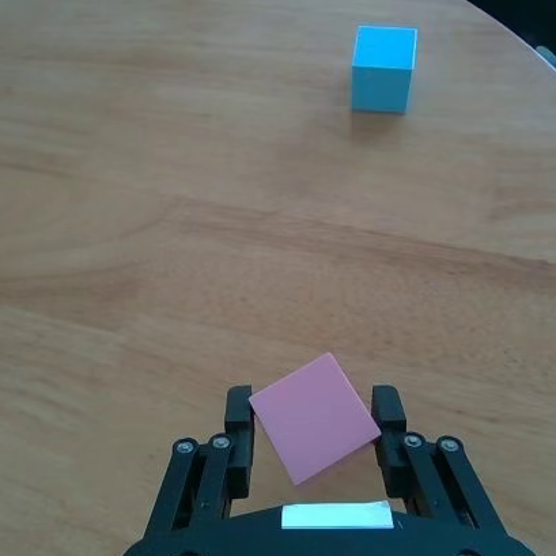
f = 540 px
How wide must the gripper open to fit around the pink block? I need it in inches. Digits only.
1.2
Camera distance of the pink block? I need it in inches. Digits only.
6.4
